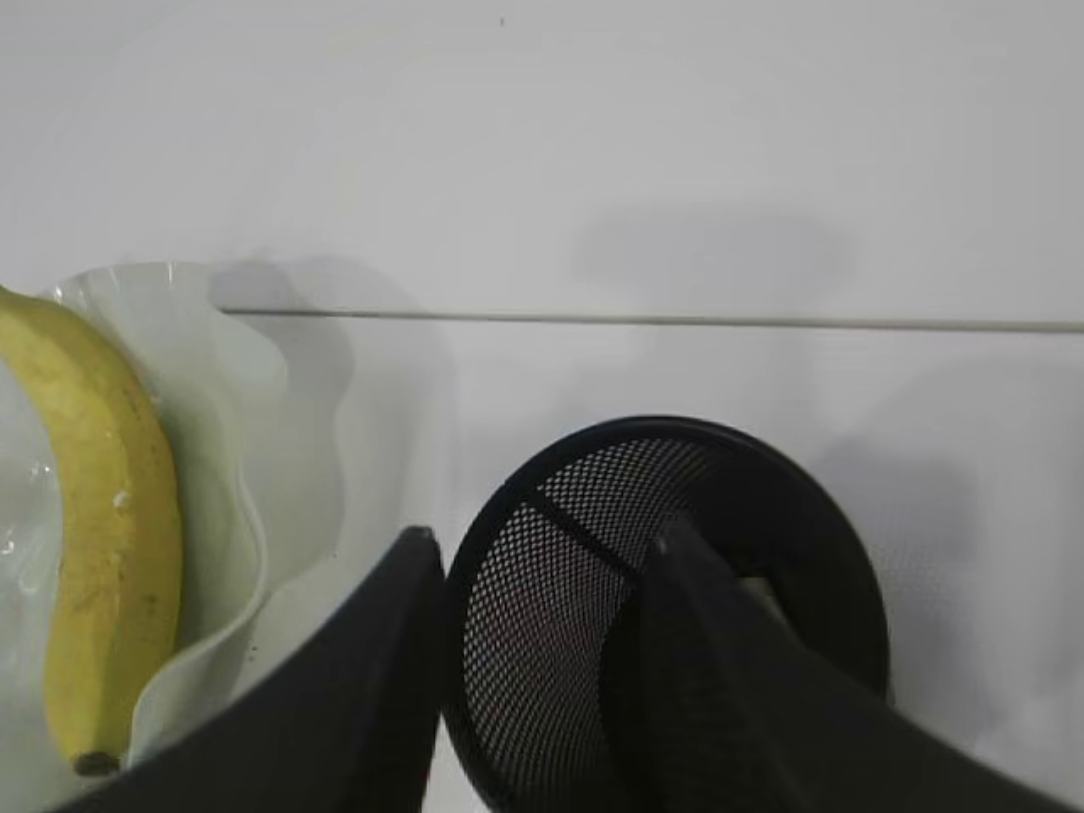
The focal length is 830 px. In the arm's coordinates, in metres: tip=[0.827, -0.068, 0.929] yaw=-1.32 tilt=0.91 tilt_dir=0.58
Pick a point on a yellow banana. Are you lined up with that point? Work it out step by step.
Yellow banana: at (119, 593)
Spot straight below the gripper: (719, 642)
Error right in the image ~ -0.197 m
Error up in the image ~ 0.024 m
Image right, in the arm's axes = (cos(yaw), sin(yaw)) = (cos(-1.32), sin(-1.32)) = (0.248, -0.969)
Image up, in the arm's axes = (-sin(yaw), cos(yaw)) = (0.969, 0.248)
Move = error right * image right + error up * image up = -0.197 * (0.248, -0.969) + 0.024 * (0.969, 0.248) = (-0.026, 0.197) m
Goal = tip + move = (0.827, -0.068) + (-0.026, 0.197) = (0.801, 0.129) m
Distance to move = sqrt((-0.026)**2 + 0.197**2) = 0.199 m
Lined up (within 0.02 m)? 0.199 >= 0.02, so no
